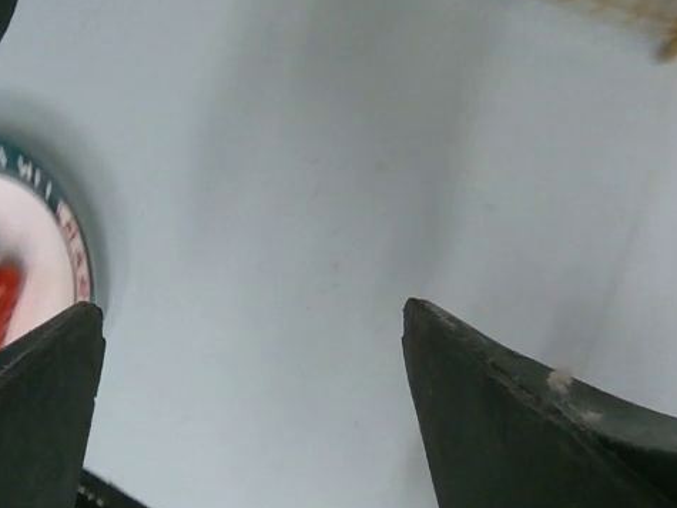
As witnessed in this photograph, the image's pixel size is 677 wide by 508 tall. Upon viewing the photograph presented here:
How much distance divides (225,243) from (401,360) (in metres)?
0.116

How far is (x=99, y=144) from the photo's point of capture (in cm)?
36.3

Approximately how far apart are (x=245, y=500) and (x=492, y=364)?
29.1 centimetres

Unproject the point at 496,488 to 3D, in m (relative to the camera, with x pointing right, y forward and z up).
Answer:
(0.023, 0.097, -0.035)

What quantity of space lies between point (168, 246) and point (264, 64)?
118 mm

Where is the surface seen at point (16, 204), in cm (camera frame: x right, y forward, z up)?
(-20.9, 37.3, 3.2)

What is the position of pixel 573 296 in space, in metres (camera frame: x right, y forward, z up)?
(0.109, 0.306, -0.020)

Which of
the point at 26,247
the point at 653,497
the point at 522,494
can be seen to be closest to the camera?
the point at 653,497

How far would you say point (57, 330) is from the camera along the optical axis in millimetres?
112

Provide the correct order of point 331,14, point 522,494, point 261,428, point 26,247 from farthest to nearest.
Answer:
1. point 26,247
2. point 261,428
3. point 331,14
4. point 522,494

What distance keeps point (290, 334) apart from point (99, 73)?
0.650 feet

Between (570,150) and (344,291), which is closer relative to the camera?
(570,150)

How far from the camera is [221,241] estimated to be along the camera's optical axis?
1.139 feet

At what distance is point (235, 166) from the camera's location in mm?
342

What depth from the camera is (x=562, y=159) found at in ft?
0.994

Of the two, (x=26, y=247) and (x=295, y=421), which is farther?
(x=26, y=247)

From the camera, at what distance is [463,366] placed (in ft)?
0.362

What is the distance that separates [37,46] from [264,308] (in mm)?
226

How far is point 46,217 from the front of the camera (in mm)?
368

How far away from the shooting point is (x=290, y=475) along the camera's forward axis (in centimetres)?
34.7

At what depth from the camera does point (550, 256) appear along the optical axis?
1.008ft

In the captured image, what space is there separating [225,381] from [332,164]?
13.9 cm

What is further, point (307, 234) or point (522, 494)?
point (307, 234)
